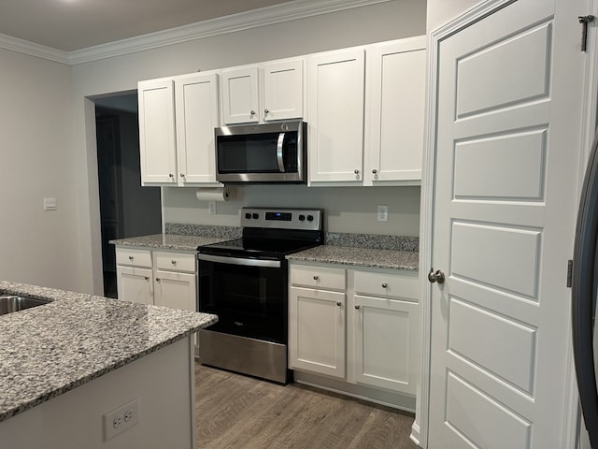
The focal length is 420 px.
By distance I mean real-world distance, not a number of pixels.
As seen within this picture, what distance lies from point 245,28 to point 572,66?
2.60 m

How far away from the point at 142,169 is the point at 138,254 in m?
0.74

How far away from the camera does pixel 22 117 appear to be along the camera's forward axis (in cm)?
390

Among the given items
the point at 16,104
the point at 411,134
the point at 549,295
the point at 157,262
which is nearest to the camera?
the point at 549,295

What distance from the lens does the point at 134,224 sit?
599 cm

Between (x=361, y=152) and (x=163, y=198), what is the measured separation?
2.14 m

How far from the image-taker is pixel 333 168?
8.99 feet

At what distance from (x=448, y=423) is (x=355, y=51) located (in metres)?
2.12

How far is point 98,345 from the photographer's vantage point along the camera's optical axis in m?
1.18

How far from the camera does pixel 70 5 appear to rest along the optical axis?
10.0 ft

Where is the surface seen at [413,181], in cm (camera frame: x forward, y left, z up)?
(251, -69, 26)

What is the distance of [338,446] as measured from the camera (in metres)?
2.20

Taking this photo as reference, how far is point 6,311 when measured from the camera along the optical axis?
182 centimetres

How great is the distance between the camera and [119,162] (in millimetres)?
5824

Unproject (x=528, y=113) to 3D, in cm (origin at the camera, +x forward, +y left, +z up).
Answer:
(146, -80, 39)

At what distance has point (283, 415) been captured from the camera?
2.49 m

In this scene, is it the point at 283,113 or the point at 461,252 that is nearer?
the point at 461,252

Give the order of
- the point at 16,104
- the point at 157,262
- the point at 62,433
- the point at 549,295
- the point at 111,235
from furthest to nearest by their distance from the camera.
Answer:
the point at 111,235
the point at 16,104
the point at 157,262
the point at 549,295
the point at 62,433

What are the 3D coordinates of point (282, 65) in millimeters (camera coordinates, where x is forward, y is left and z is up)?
(2826, 111, 1073)

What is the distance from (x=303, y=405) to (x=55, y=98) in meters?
3.77

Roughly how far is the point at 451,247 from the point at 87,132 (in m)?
3.90

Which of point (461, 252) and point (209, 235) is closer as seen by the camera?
point (461, 252)

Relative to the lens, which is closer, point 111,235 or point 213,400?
point 213,400
